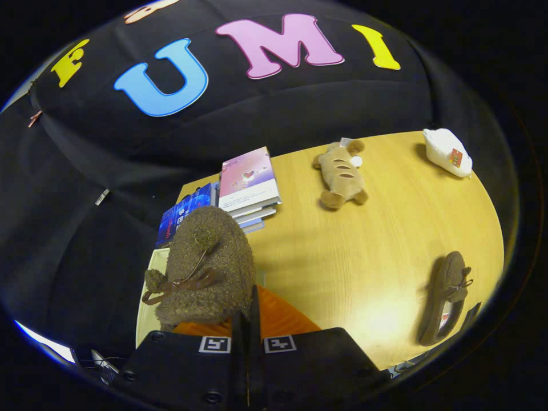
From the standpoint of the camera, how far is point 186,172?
31.47 inches

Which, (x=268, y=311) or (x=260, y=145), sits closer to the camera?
(x=268, y=311)

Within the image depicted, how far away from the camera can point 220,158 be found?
0.736 metres

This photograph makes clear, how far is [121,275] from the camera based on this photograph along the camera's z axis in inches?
23.70

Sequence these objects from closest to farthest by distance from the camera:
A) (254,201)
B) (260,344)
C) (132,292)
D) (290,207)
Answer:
1. (260,344)
2. (254,201)
3. (290,207)
4. (132,292)

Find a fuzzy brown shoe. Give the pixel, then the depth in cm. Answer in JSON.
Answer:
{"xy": [208, 262], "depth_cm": 11.4}

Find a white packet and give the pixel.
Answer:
(448, 151)

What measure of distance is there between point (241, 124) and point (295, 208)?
393mm

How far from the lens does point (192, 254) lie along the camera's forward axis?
117 mm

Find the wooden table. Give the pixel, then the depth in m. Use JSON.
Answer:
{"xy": [351, 257], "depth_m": 0.368}

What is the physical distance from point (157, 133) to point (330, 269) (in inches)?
30.92

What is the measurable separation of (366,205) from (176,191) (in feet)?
2.874

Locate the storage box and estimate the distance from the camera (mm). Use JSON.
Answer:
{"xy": [148, 314], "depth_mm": 237}

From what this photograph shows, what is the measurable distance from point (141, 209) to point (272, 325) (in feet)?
3.502

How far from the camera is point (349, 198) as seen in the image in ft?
1.426

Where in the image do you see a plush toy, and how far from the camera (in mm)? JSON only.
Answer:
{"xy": [339, 174], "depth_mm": 444}

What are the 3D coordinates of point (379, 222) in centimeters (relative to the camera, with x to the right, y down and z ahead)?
(25.2, 4.3, 39.4)

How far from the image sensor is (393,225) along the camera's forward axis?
1.232 ft

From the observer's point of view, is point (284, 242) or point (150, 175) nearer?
point (284, 242)

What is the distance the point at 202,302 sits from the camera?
0.088 metres

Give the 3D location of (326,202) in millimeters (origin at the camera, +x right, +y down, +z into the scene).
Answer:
(128, -8, 441)

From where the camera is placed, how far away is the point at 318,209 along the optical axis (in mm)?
482
